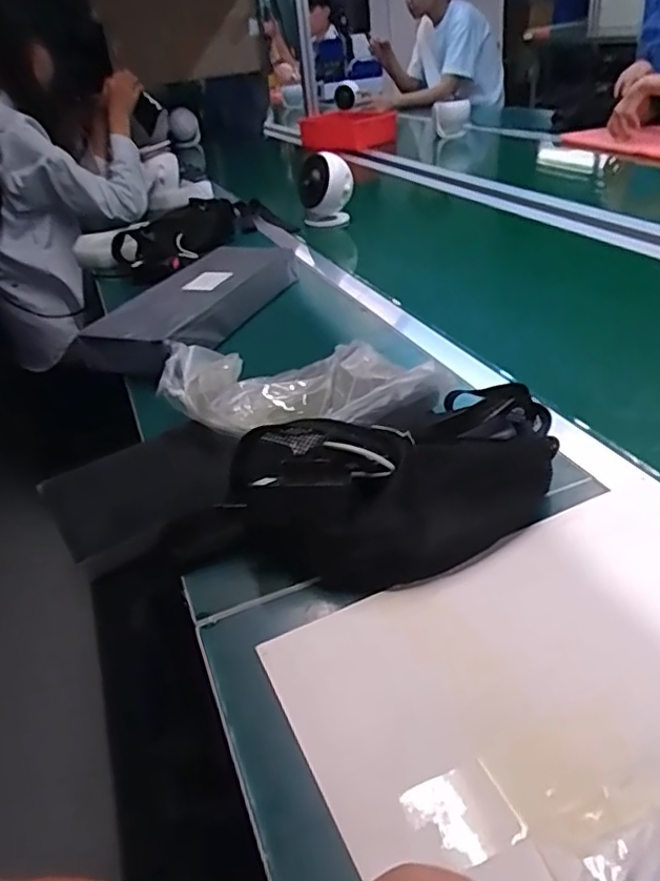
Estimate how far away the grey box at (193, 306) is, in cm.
89.2
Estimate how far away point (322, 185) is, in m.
1.21
